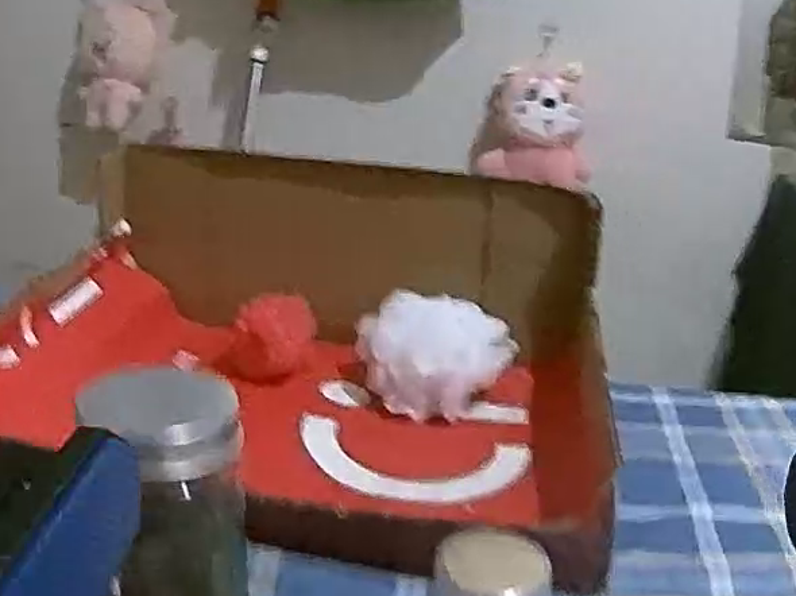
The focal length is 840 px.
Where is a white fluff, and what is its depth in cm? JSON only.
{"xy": [431, 353], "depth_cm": 51.3}
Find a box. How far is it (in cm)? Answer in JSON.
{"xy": [220, 231], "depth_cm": 61.2}
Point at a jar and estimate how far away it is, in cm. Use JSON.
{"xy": [182, 579], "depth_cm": 25.0}
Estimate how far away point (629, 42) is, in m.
1.39
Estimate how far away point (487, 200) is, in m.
0.59
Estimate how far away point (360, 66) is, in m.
1.44
